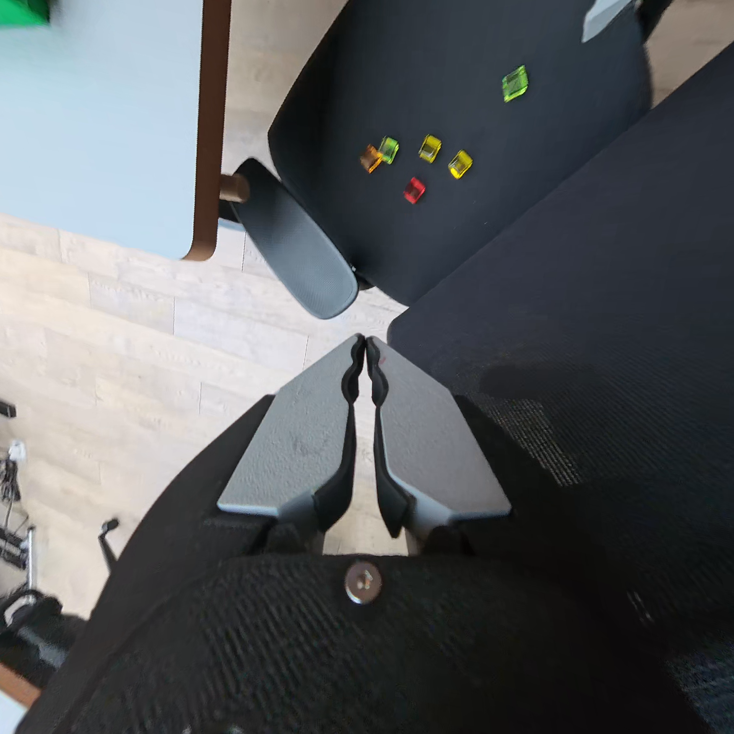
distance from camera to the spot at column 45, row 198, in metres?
0.332
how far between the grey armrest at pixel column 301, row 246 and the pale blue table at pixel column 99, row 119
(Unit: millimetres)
224
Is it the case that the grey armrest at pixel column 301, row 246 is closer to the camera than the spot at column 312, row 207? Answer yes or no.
yes
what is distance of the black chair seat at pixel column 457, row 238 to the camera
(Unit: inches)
21.0
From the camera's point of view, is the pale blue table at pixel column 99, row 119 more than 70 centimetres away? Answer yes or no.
no
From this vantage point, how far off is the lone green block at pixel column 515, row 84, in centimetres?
44.1
